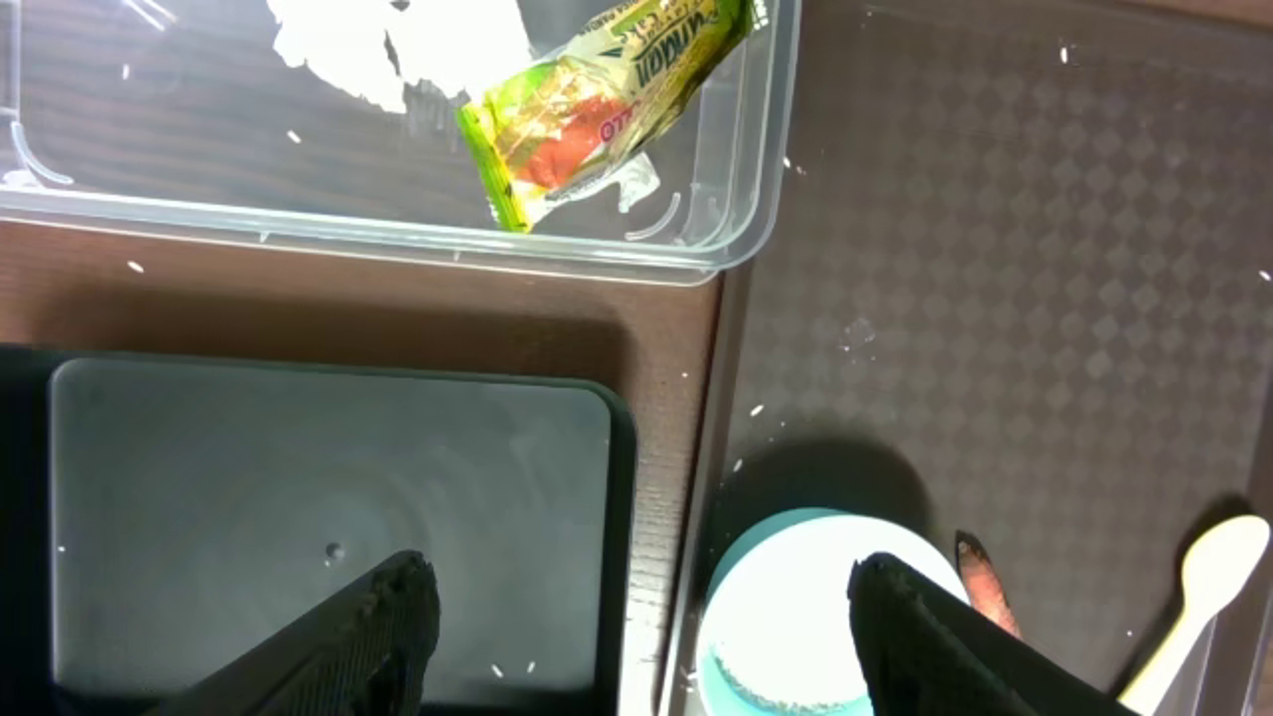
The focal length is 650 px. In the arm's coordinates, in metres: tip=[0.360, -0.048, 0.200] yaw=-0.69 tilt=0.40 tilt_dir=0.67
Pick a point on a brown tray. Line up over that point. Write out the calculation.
Brown tray: at (997, 339)
Spot straight below the gripper: (599, 402)
Error right in the picture: about 0.193 m
Error up in the picture: about 0.031 m
Picture right, in the arm's axes = (cos(yaw), sin(yaw)) = (cos(-0.69), sin(-0.69)) = (0.771, -0.637)
Picture up, in the arm's axes = (-sin(yaw), cos(yaw)) = (0.637, 0.771)
Move = error right * picture right + error up * picture up = 0.193 * (0.771, -0.637) + 0.031 * (0.637, 0.771) = (0.169, -0.099) m
Goal = tip + move = (0.360, -0.048) + (0.169, -0.099) = (0.529, -0.147) m
Distance to move = sqrt(0.169^2 + (-0.099)^2) = 0.196 m
Lined up already (within 0.02 m)? 0.196 >= 0.02, so no
